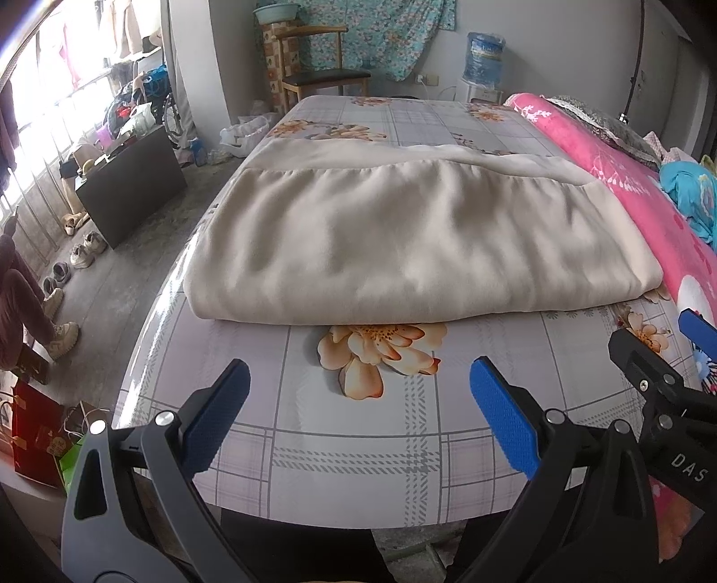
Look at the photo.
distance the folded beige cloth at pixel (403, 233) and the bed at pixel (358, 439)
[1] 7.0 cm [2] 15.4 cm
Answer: 2
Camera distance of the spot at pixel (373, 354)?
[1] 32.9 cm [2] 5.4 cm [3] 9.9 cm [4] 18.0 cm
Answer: 4
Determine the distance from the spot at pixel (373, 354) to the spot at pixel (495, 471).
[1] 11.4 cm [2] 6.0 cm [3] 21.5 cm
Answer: 1
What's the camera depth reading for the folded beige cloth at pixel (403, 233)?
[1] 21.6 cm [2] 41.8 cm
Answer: 1
